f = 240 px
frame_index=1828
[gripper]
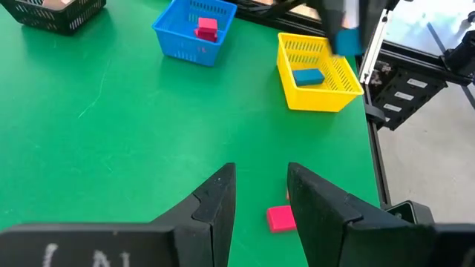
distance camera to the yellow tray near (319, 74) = 45.2 cm
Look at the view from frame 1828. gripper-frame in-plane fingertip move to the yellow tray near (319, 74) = Right: 13.9 cm / up: 1.0 cm
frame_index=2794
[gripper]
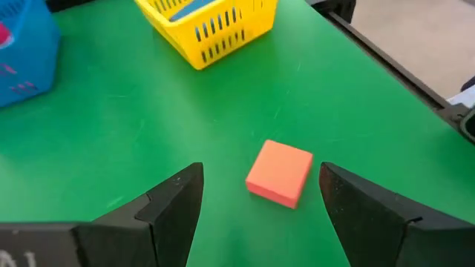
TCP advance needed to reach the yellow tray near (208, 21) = 11.9 cm
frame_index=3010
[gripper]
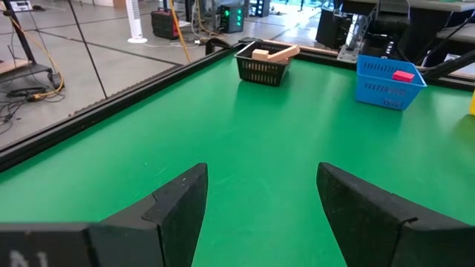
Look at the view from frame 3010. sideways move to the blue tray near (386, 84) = Right: 25.2 cm
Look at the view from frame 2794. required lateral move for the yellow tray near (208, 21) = Left
